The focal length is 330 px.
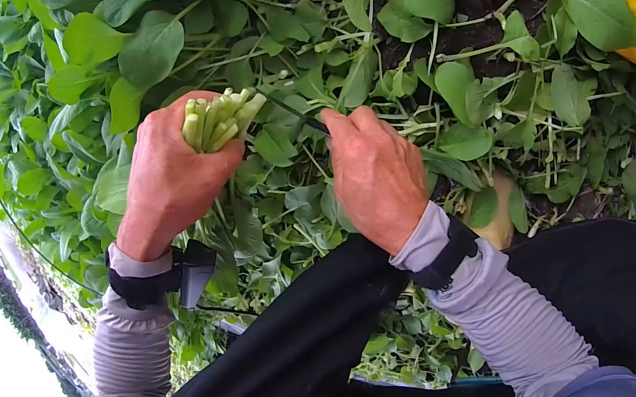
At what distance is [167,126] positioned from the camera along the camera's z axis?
232 millimetres

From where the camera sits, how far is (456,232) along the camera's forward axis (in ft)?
0.927

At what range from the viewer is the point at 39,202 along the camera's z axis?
1.668 ft

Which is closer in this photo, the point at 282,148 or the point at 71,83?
the point at 71,83

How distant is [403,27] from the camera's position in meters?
0.307

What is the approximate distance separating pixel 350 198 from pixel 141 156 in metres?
0.180

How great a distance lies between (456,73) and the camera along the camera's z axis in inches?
12.25

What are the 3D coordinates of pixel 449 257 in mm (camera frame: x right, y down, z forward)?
(113, 52, 268)

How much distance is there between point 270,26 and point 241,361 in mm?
368

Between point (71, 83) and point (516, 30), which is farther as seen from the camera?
point (71, 83)

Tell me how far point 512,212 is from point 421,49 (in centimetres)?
26.7

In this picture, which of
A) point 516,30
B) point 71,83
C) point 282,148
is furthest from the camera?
point 282,148

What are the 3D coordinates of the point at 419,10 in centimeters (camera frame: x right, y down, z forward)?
(10.4, -18.4, 27.9)

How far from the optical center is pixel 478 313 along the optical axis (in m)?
0.263

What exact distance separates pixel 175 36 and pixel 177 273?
9.13 inches

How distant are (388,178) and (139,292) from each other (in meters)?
0.236

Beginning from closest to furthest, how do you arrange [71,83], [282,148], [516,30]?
[516,30]
[71,83]
[282,148]

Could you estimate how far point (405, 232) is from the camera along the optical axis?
274 mm

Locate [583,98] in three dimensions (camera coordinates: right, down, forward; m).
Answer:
(0.307, -0.107, 0.276)

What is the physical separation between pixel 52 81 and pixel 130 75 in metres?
0.095

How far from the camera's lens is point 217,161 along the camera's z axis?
0.849 feet

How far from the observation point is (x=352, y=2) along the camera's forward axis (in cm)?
27.8
